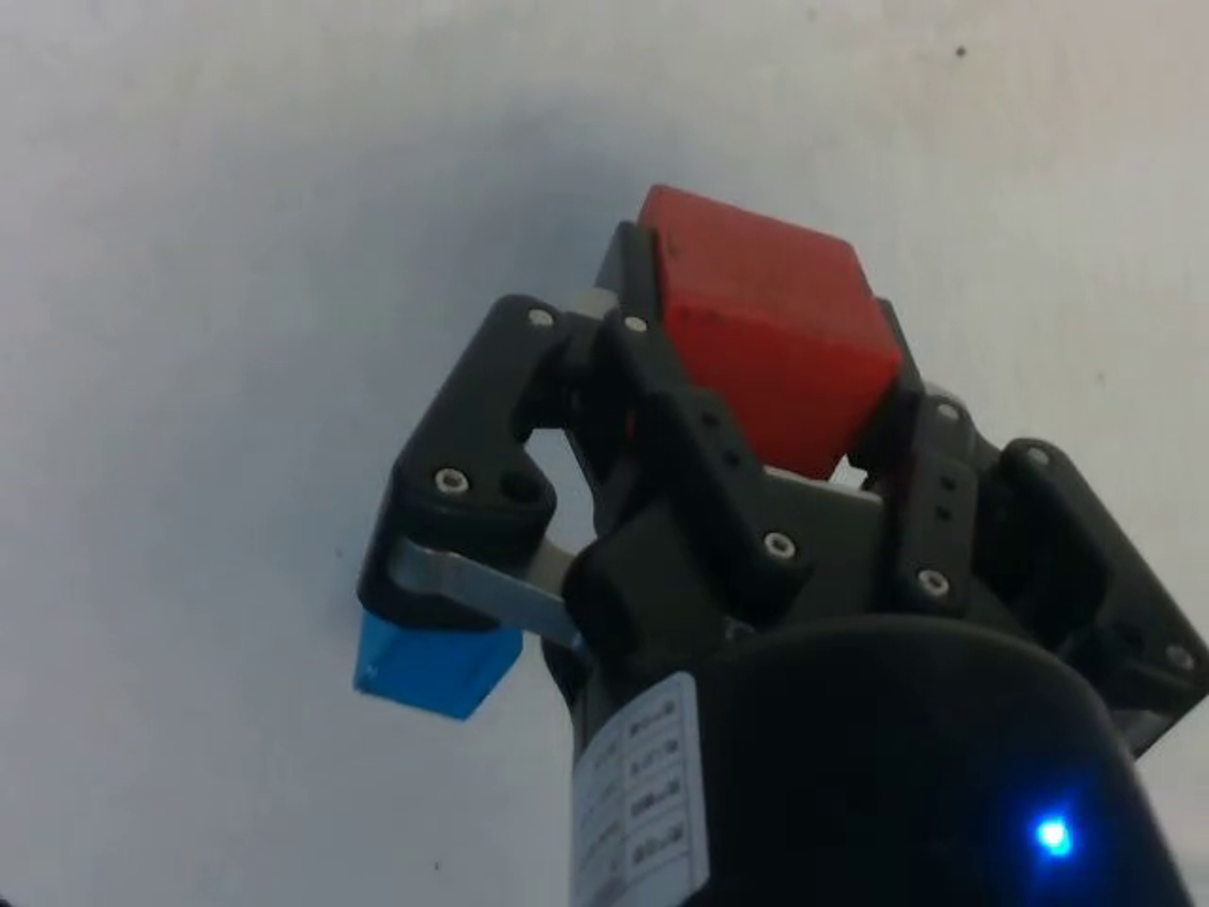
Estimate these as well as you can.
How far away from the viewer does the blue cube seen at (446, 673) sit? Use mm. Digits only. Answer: 444
